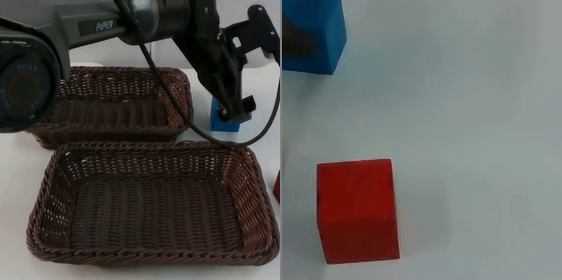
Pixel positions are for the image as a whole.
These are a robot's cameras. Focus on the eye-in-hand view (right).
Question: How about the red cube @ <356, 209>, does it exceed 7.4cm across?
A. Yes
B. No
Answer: B. No

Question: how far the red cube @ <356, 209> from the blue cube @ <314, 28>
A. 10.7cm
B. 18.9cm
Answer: B. 18.9cm

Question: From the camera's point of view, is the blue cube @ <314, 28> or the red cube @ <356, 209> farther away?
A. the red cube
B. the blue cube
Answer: B. the blue cube

